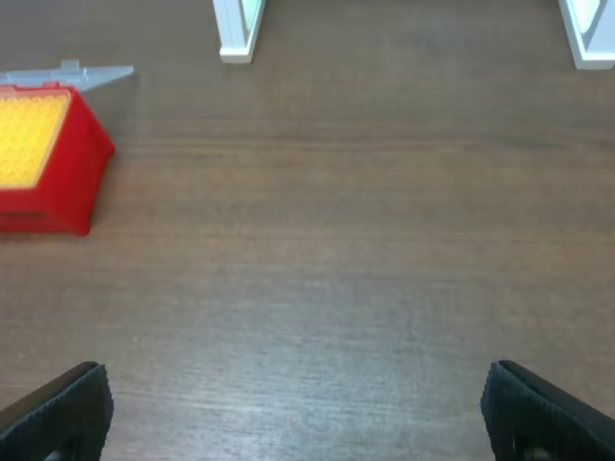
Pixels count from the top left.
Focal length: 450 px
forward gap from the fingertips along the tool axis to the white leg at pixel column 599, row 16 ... 27.9 cm
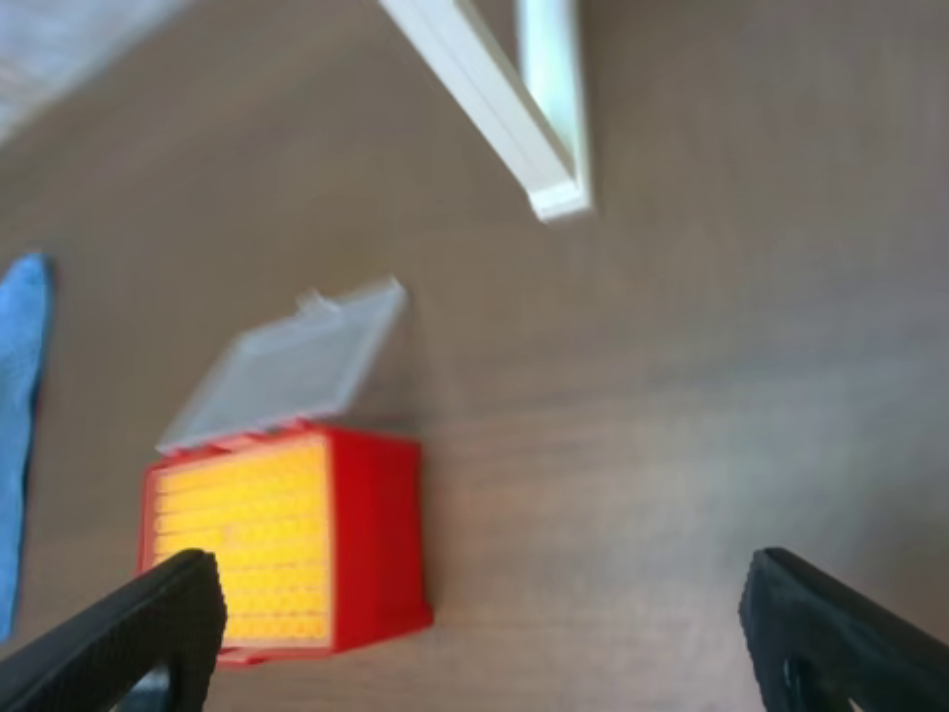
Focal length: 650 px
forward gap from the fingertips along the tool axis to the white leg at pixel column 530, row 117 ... 17.6 cm
